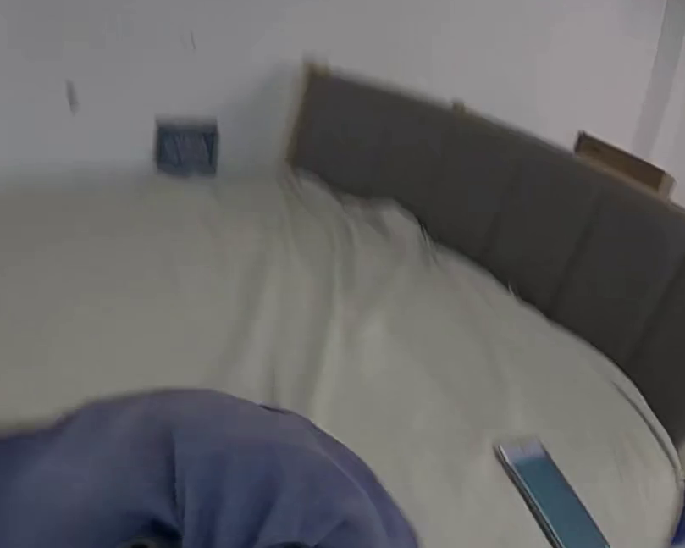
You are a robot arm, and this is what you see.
Between the surface at (x=118, y=177) and the surface at (x=118, y=357), which is at greater depth?
a: the surface at (x=118, y=357)
b: the surface at (x=118, y=177)
b
How far does the camera sit from the surface at (x=49, y=214)?
a: 37.7 centimetres
b: 72.6 centimetres
b
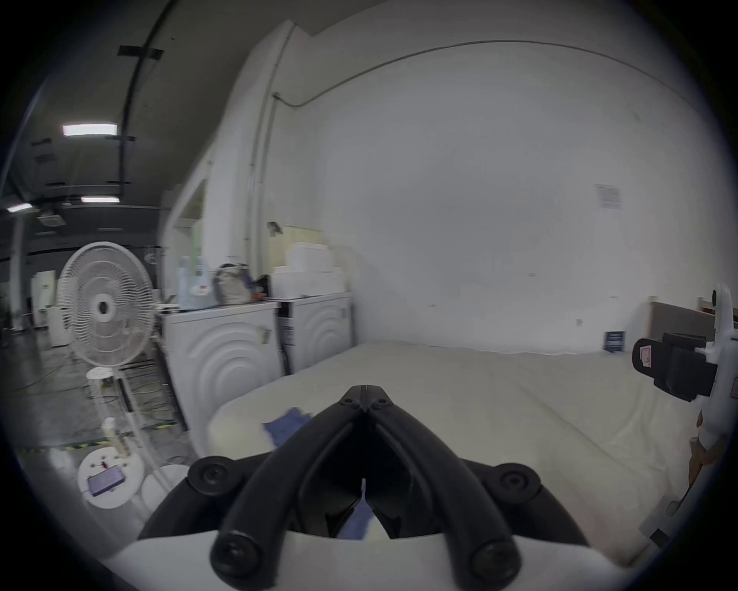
Between the surface at (x=340, y=414) and the surface at (x=278, y=201), which is at greater depth?
a: the surface at (x=278, y=201)
b: the surface at (x=340, y=414)
a
How far does the camera sit from the surface at (x=414, y=225)?
a: 814.4 centimetres
b: 456.9 centimetres
c: 143.9 centimetres
d: 256.4 centimetres
c
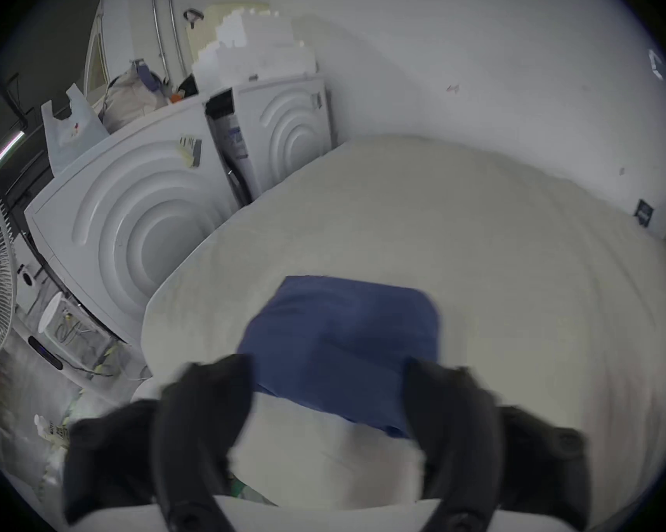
Between the surface at (x=261, y=422) and the surface at (x=446, y=317), which is at greater depth?
a: the surface at (x=446, y=317)
b: the surface at (x=261, y=422)
a
How far does the camera sit from the surface at (x=426, y=308)?
a: 36.7 centimetres
b: 17.7 centimetres
c: 25.5 centimetres
c
